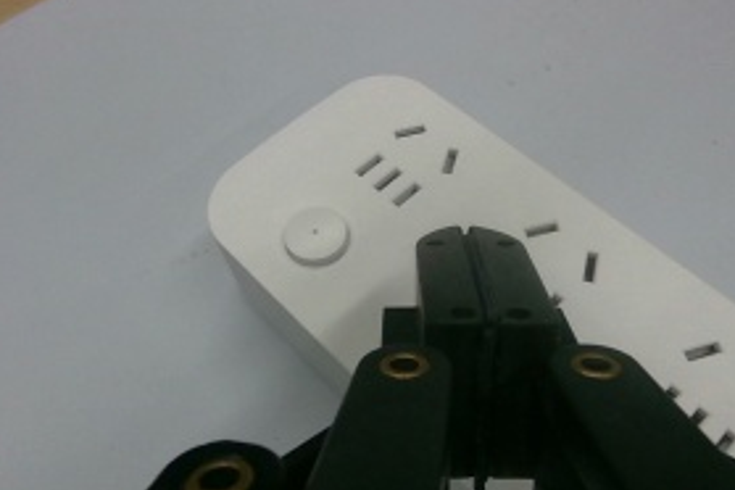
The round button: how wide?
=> 1.5 cm
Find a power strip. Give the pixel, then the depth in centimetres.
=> <657, 314>, 11.9 cm
